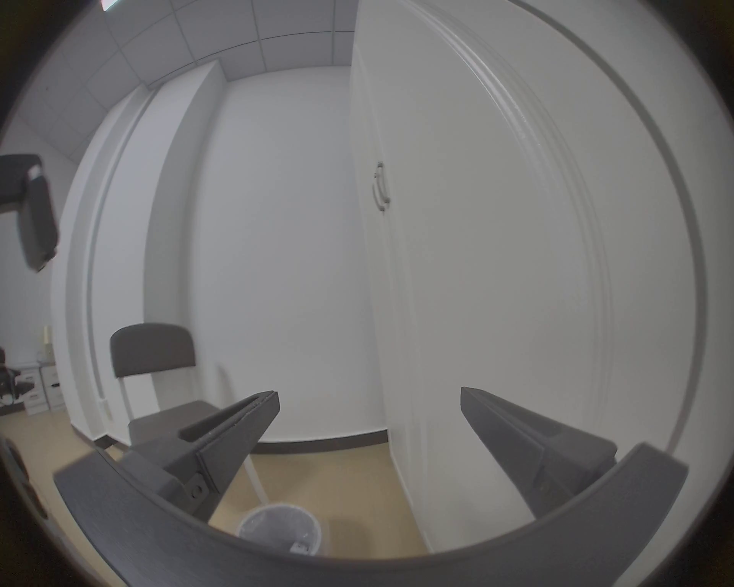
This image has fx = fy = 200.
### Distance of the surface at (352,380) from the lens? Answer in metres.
I'd say 0.952 metres.

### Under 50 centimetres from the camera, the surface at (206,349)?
nope

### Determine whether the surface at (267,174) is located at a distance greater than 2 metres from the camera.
nope

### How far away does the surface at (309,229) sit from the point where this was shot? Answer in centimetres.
The depth is 97.6 centimetres.

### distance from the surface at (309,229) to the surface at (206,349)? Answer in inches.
It comes to 33.8 inches.

